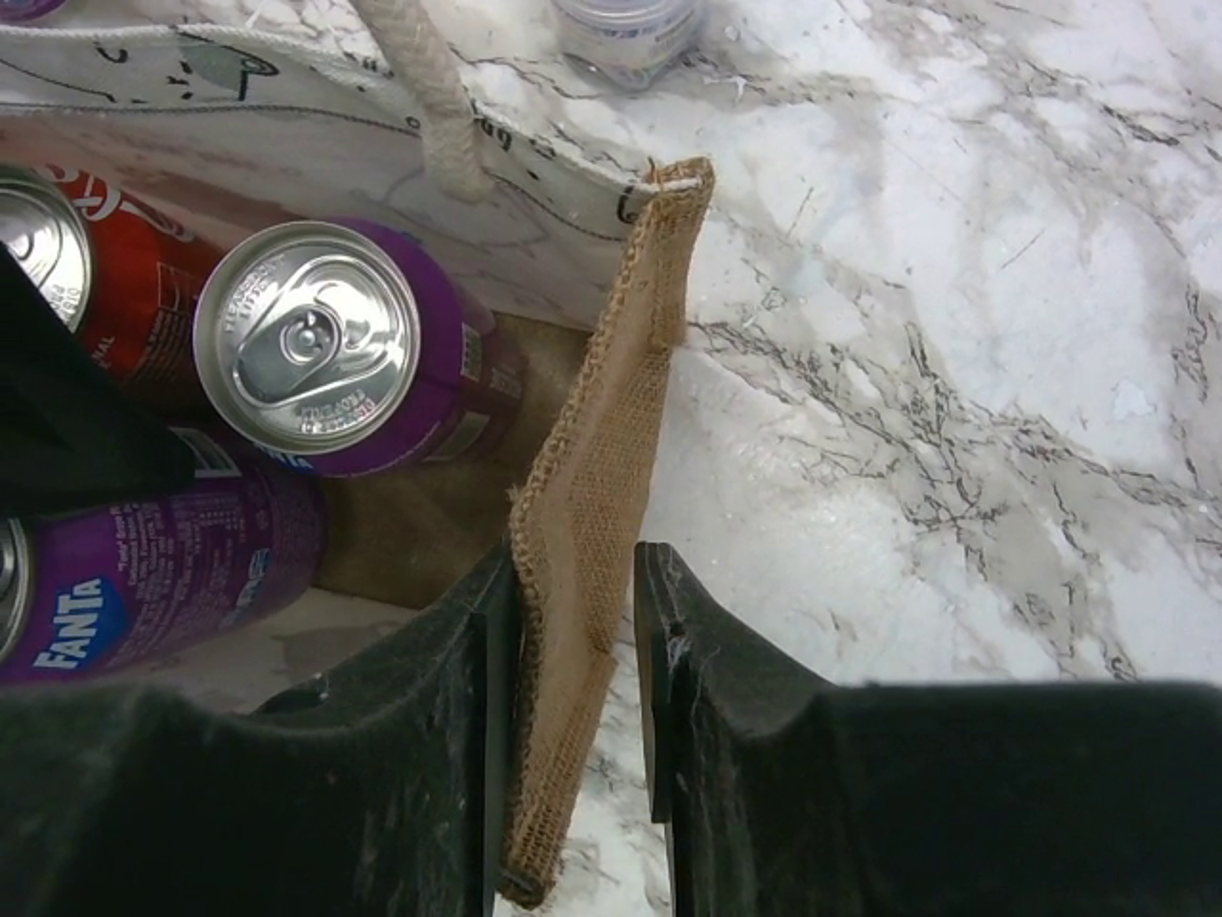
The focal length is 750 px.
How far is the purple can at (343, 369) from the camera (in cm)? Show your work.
True span ≈ 5.9 cm
Edges: (267, 453), (437, 267)
Span in the image = √((437 − 267)² + (453 − 267)²) = 252 px
Depth = focal length × true span ÷ span in the image = 750 × 5.9 ÷ 252 = 17.6 cm
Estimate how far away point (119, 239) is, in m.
0.182
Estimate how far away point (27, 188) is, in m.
0.175
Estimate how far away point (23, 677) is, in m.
0.149
